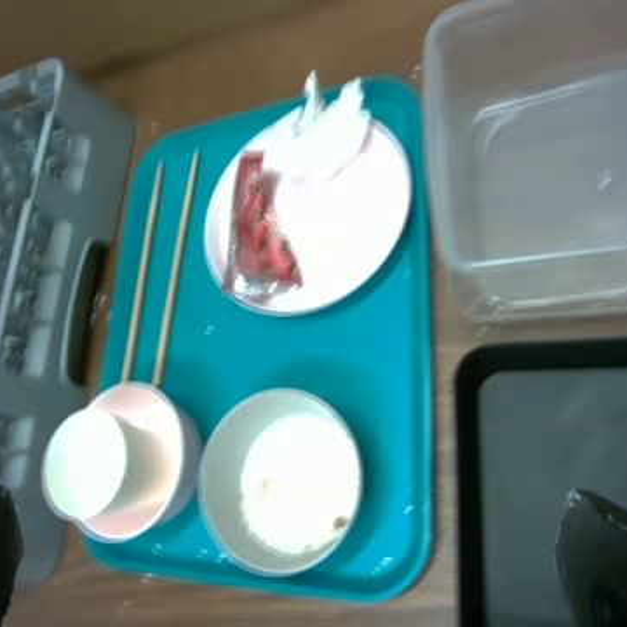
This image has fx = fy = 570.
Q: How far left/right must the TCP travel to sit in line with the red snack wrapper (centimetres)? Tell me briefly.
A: 2 centimetres left, more or less.
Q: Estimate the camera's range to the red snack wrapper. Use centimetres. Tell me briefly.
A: I'd say 48 centimetres.
